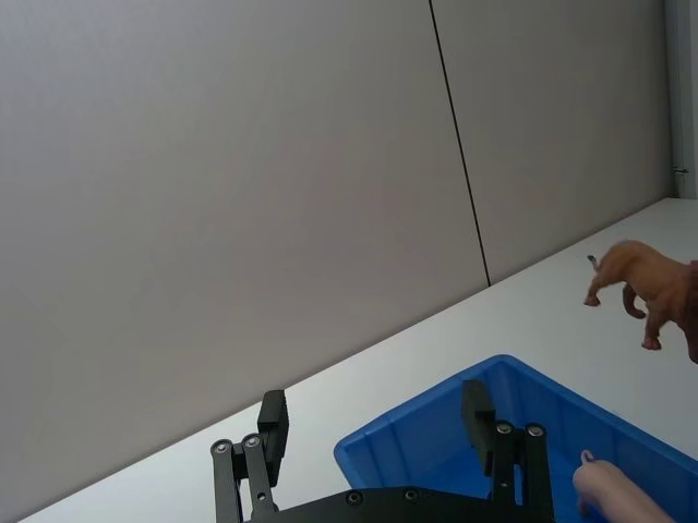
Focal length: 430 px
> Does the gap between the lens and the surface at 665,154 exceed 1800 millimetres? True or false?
False
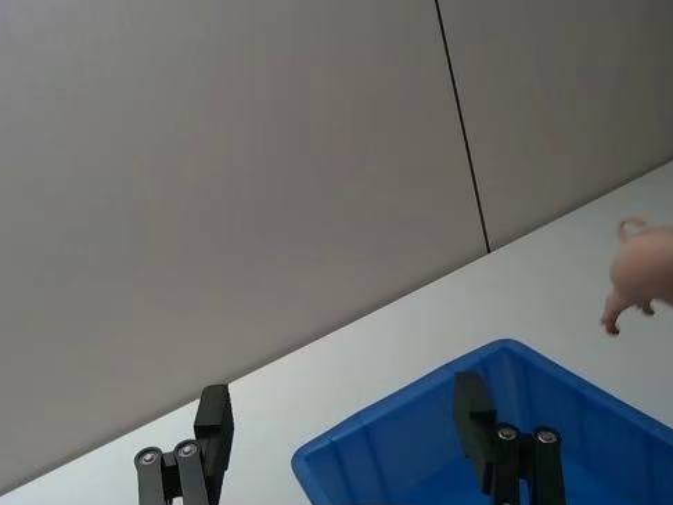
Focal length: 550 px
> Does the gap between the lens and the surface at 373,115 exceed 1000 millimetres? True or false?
False
